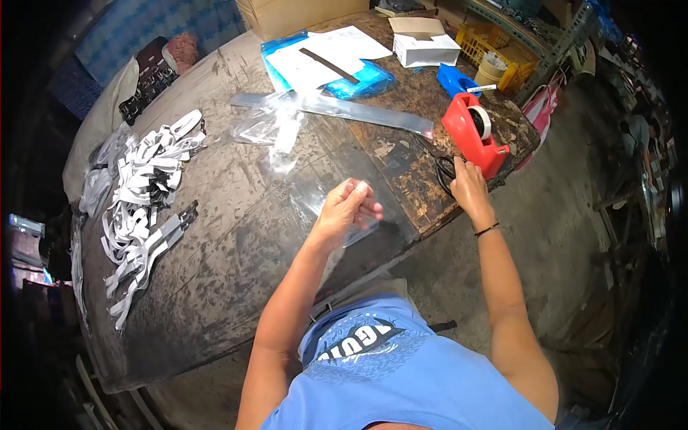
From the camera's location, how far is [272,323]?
31.2 cm

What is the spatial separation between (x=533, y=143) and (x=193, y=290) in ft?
3.59

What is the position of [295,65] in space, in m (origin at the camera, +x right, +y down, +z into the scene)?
(-0.163, -0.499, 0.575)

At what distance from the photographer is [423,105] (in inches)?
21.08

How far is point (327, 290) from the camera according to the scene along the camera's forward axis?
1.420 feet

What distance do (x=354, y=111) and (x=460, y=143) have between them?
0.29 meters

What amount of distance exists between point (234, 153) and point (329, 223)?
39.7 centimetres

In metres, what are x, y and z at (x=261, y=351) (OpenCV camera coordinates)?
(-0.139, 0.216, 0.293)

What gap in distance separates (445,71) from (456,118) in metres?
0.20

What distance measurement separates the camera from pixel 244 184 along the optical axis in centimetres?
51.6

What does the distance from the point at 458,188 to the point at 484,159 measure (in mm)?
119

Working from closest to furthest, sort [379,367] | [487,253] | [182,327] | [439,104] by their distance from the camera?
[379,367] → [487,253] → [182,327] → [439,104]

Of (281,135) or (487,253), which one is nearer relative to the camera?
(487,253)

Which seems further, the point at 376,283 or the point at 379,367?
the point at 376,283

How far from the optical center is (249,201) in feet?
1.65

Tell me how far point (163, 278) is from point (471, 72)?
48.72 inches

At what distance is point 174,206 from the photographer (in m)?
0.52

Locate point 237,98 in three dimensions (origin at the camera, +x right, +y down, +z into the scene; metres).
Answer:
(-0.356, -0.395, 0.580)

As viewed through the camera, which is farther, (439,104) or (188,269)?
(439,104)

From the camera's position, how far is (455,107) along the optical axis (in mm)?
440

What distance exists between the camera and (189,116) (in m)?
0.57

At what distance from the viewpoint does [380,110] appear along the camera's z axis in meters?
0.54

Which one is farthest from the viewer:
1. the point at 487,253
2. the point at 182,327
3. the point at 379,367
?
the point at 182,327
